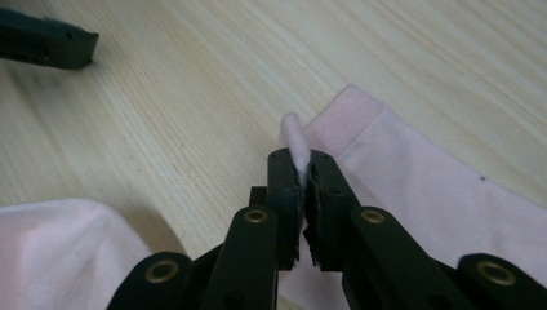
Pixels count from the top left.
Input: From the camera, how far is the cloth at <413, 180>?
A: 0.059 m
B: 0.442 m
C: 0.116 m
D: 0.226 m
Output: C
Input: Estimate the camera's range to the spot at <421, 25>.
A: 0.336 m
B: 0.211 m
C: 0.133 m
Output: C
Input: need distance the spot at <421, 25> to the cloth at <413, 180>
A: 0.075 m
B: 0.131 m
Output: A
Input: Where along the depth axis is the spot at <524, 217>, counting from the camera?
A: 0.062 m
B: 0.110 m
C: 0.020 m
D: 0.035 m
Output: B
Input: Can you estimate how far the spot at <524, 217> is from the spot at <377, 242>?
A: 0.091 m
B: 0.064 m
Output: A
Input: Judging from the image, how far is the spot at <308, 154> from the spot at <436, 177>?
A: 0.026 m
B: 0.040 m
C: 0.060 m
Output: C
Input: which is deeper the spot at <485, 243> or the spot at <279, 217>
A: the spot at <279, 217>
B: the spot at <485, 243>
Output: B
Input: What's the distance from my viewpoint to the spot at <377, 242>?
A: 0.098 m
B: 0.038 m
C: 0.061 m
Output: C
